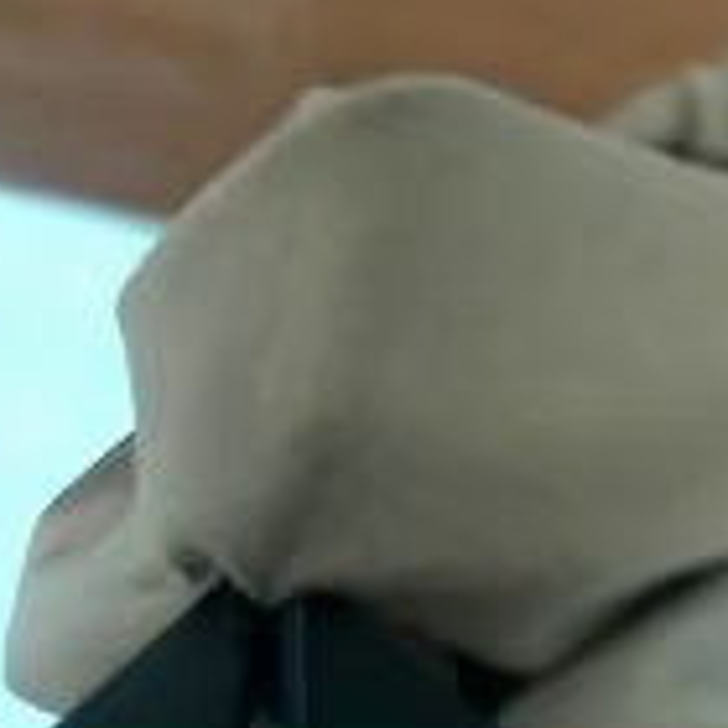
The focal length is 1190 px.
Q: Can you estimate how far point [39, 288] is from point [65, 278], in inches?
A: Approx. 0.6 in.
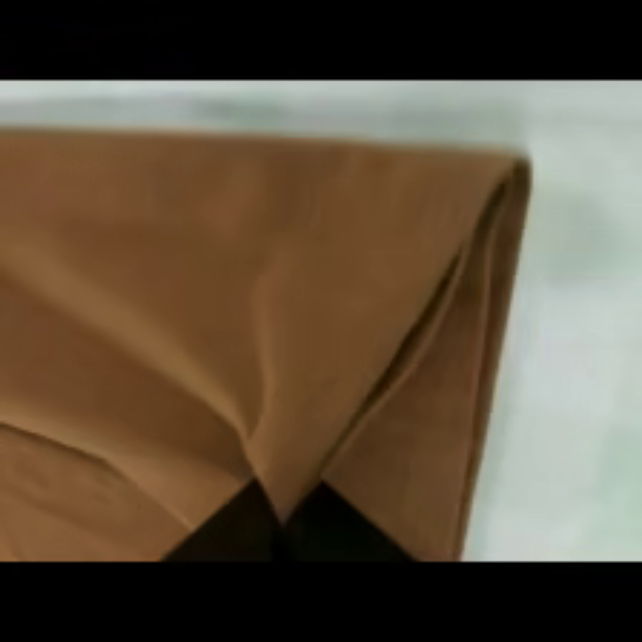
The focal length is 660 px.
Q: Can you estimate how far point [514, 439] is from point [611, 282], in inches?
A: Approx. 2.4 in.
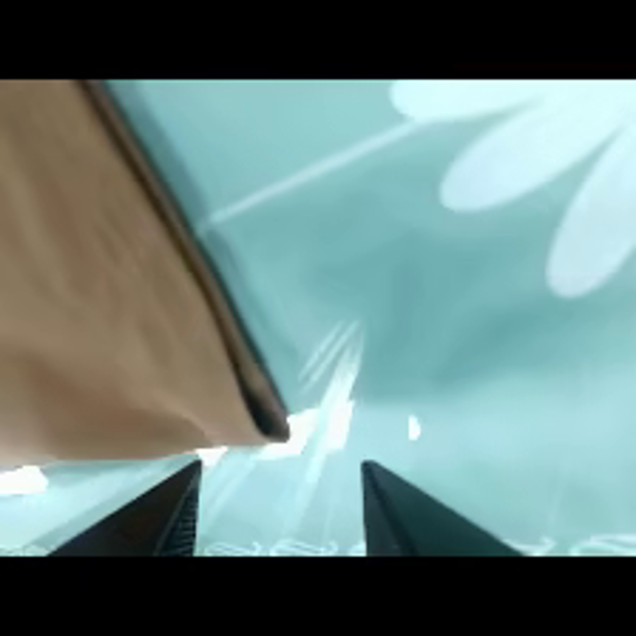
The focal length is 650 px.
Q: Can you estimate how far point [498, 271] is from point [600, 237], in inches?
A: Approx. 0.9 in.
